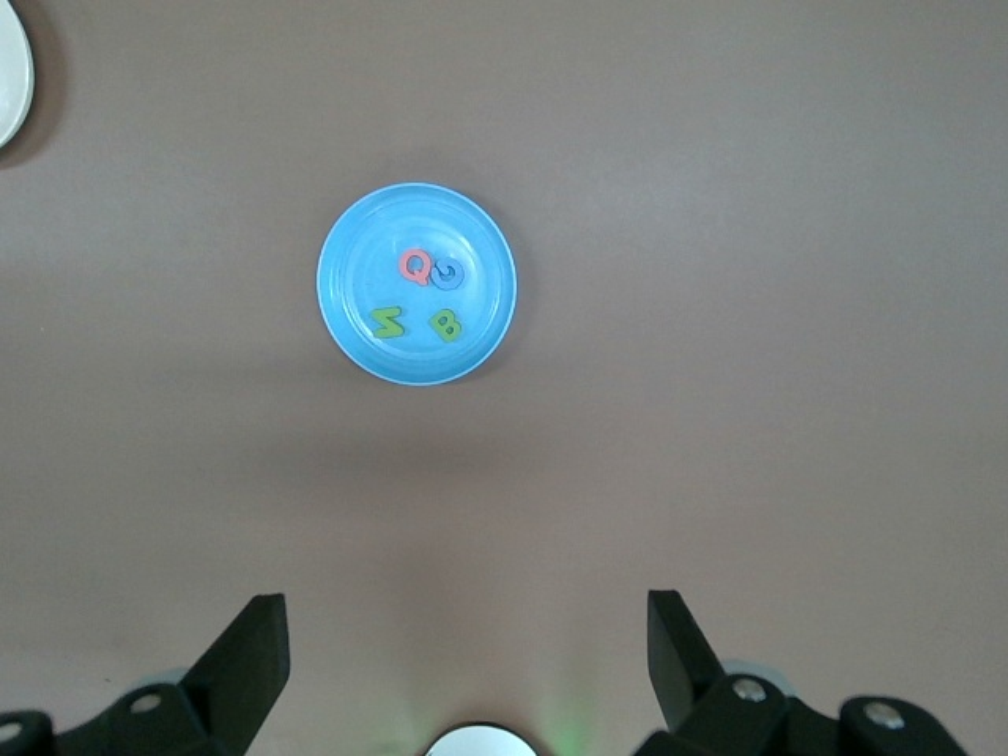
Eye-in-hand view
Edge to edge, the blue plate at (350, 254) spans 0.199 m.
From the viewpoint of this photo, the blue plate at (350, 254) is 0.611 m away.
